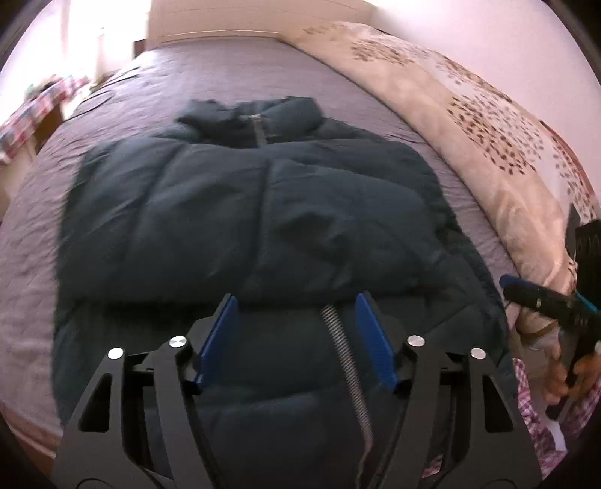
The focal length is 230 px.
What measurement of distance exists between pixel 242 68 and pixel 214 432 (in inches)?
35.49

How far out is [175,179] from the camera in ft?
0.573

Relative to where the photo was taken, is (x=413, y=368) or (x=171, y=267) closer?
(x=413, y=368)

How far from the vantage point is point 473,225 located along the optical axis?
0.374 m

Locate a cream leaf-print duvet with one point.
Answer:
(469, 112)

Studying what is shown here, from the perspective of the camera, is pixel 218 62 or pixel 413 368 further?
pixel 218 62

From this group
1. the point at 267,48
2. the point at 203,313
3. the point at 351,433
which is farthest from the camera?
the point at 267,48

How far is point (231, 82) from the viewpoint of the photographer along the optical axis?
51.6cm

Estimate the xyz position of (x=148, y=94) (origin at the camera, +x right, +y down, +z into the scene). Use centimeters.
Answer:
(-41.0, -41.0, 43.4)

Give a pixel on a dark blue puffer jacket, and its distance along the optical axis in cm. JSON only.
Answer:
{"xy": [255, 225], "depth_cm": 17.4}

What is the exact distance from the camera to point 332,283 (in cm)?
17.3

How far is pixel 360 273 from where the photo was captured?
17.8 cm

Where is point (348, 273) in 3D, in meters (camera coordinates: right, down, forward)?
(0.040, 0.023, 0.177)

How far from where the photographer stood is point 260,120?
0.309 m

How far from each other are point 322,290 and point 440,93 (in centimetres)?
75.3

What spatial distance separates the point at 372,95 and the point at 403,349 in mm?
820

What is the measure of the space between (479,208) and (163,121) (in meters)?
0.711

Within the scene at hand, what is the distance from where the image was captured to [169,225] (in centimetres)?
15.4

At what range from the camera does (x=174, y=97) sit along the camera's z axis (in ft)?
1.411

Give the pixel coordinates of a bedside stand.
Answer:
[33, 109]

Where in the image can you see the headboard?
(225, 18)
